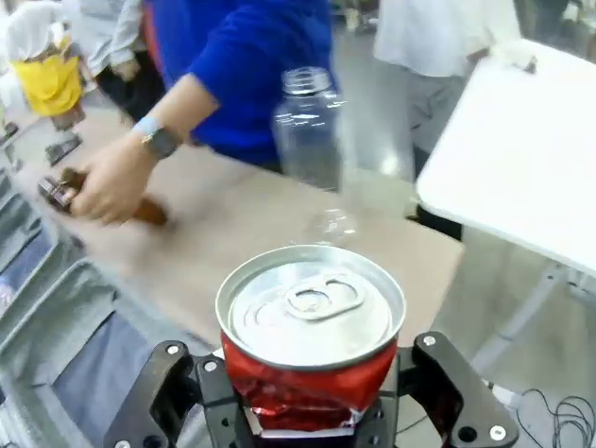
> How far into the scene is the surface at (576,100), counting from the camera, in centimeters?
65.4 cm
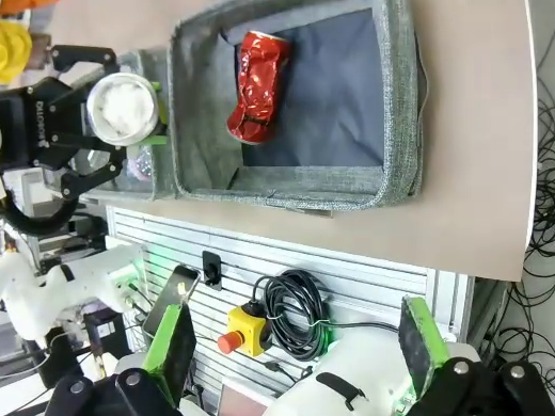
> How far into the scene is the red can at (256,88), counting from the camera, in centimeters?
41.9 cm
